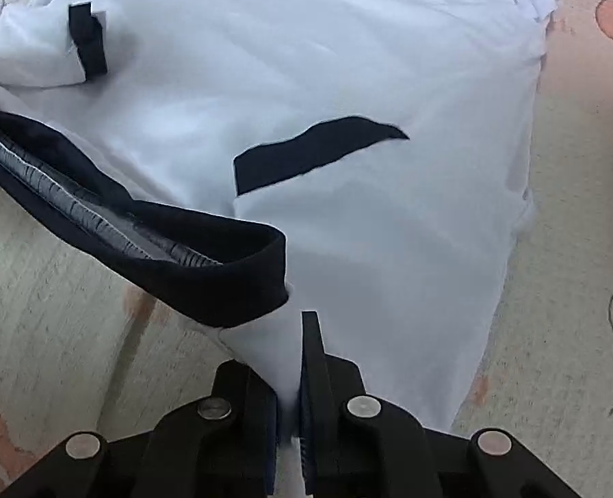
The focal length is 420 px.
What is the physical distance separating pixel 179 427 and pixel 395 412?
0.137 feet

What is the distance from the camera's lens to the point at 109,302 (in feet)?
0.587

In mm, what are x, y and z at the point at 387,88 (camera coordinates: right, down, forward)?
(52, -100, 248)

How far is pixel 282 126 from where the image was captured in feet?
0.717

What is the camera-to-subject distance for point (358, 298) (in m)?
0.179

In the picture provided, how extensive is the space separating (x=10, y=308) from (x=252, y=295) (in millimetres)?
159

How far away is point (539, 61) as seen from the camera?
28.5cm

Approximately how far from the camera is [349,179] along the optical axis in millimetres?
202

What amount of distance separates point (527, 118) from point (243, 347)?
260 millimetres

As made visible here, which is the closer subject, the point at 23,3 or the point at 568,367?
the point at 568,367

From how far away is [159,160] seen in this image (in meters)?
0.199

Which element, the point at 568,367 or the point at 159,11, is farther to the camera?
the point at 159,11

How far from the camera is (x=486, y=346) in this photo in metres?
0.190

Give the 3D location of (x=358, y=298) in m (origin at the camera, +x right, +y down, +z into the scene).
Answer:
(0.022, 0.021, 0.179)

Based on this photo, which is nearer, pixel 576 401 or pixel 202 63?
pixel 576 401

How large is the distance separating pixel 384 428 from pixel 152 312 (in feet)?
0.446

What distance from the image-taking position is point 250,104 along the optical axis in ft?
0.746
